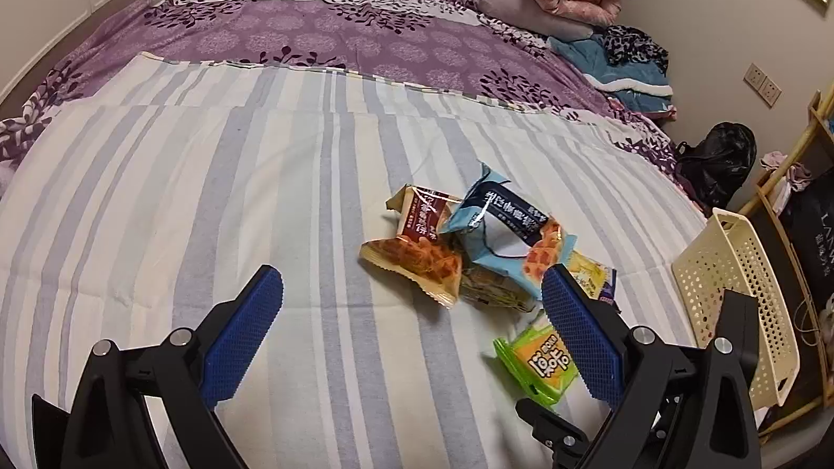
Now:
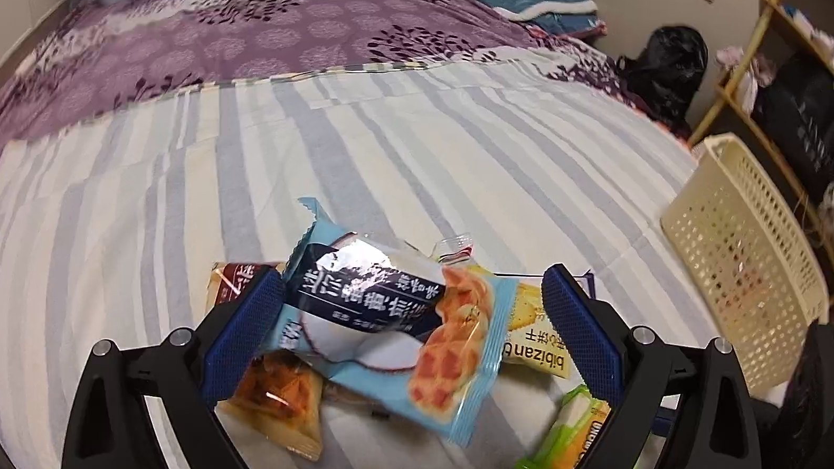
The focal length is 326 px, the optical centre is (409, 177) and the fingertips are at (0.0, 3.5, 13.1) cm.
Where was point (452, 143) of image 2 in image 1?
[541, 169]
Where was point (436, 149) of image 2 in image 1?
[531, 169]
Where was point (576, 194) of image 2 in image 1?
[615, 225]
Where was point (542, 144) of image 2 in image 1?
[601, 189]
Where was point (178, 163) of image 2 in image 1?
[348, 122]
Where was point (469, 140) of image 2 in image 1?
[552, 170]
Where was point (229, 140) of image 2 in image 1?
[388, 119]
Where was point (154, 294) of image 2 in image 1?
[330, 199]
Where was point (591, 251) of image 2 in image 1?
[618, 261]
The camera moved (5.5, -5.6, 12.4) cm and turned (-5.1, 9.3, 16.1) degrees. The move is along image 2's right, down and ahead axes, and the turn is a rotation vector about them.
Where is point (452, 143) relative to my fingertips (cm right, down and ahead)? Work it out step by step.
In image 1: (541, 169)
Lens distortion: too large to triangulate
Depth by eye: about 31.6 cm
Right of the camera = (x - centre x) * depth / focal length = (452 - 409) * 31.6 / 326 = 4.2 cm
Down from the camera = (y - centre y) * depth / focal length = (143 - 177) * 31.6 / 326 = -3.3 cm
From the fingertips = (right, down, depth) - fingertips = (4.2, -3.3, 31.6) - (0.0, 3.5, 13.1) = (4.2, -6.8, 18.5) cm
Between the fingers? no
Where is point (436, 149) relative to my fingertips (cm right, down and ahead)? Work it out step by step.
In image 1: (531, 169)
Lens distortion: too large to triangulate
Depth by eye: about 30.5 cm
Right of the camera = (x - centre x) * depth / focal length = (436 - 409) * 30.5 / 326 = 2.5 cm
Down from the camera = (y - centre y) * depth / focal length = (149 - 177) * 30.5 / 326 = -2.6 cm
From the fingertips = (right, down, depth) - fingertips = (2.5, -2.6, 30.5) - (0.0, 3.5, 13.1) = (2.5, -6.1, 17.4) cm
Between the fingers? no
